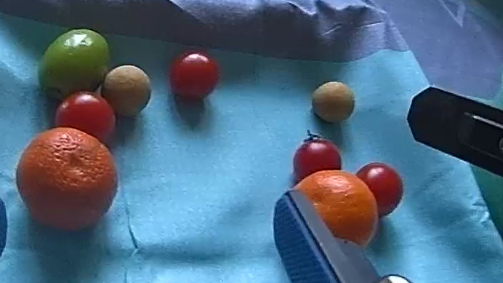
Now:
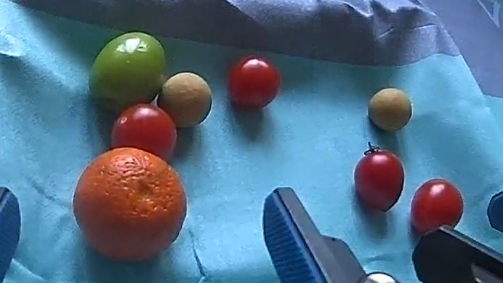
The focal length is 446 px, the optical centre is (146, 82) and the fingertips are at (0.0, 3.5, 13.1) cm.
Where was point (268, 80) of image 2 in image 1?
[207, 73]
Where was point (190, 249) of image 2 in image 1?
[125, 225]
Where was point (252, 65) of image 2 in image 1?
[192, 59]
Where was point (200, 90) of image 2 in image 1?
[138, 80]
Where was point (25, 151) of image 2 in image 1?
out of view
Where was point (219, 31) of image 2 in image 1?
[163, 28]
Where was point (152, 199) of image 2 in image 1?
[81, 170]
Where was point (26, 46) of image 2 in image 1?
out of view
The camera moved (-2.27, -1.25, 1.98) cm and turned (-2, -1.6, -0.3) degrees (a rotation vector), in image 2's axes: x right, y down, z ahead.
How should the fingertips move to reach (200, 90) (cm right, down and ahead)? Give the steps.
Same point in image 1: (138, 80)
Lens distortion: small
With the camera's turn undone = (138, 80) rotated by (2, 1.6, 0.3) degrees = (151, 64)
Parallax in x = 151 - 200 = -49 px
Pixels from centre = 151 - 146 = 5 px
Depth = (focal length * move right - pixels from centre * move ahead) / parallax = (446 * (-2.27) - 5 * 1.98) / (-49) = (-1012.42 - 9.9) / (-49) = -1022.32 / (-49) = 20.9 cm
Right of the camera = (x - centre x) * depth / focal length = (200 - 146) * 20.9 / 446 = 2.5 cm
Down from the camera = (y - centre y) * depth / focal length = (90 - 82) * 20.9 / 446 = 0.4 cm
From the fingertips = (right, down, depth) - fingertips = (2.5, 0.4, 20.9) - (0.0, 3.5, 13.1) = (2.5, -3.1, 7.8) cm
Between the fingers? no
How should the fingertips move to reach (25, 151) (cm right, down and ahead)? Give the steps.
Same point in image 1: out of view, so can't triangulate
Depth: about 17.3 cm
Right of the camera: about -4.9 cm
Down from the camera: about 2.8 cm
From the fingertips = (right, down, depth) - fingertips = (-4.9, 2.8, 17.3) - (0.0, 3.5, 13.1) = (-4.9, -0.7, 4.2) cm
Between the fingers? no
